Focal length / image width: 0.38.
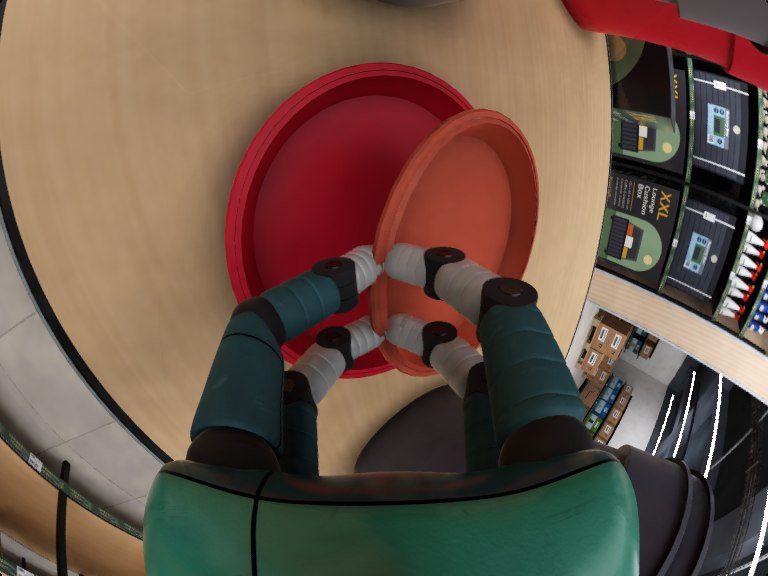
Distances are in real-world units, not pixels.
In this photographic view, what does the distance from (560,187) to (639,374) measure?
12176mm

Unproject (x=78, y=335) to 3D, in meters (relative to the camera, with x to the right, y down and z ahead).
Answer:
(-0.212, 0.033, 0.117)

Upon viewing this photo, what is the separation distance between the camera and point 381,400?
0.325 meters

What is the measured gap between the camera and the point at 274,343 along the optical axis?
2.78 inches

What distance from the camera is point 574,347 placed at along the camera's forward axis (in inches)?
147.82

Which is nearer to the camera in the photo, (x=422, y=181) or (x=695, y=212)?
(x=422, y=181)

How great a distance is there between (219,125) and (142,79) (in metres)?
0.063

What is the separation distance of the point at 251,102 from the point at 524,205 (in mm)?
212

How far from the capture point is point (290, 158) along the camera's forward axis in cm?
16.5

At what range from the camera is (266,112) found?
14.8cm

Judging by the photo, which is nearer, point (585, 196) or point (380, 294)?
point (380, 294)

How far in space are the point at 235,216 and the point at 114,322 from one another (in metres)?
0.120

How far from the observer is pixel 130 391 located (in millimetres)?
152

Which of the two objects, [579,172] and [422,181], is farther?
[579,172]

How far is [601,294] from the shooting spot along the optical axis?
2310mm

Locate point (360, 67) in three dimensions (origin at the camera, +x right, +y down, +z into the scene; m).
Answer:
(-0.014, -0.135, 0.140)

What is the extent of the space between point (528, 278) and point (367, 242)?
32.3 centimetres

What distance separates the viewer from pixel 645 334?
6.900m

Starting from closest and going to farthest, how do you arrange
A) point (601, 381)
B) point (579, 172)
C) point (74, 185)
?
point (74, 185) → point (579, 172) → point (601, 381)

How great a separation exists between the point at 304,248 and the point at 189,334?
10.6 centimetres

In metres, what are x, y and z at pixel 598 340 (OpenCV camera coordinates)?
(3.721, 0.911, 3.980)

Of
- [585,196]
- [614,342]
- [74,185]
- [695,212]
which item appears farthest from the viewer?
[614,342]

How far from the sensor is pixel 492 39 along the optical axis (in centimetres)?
21.3
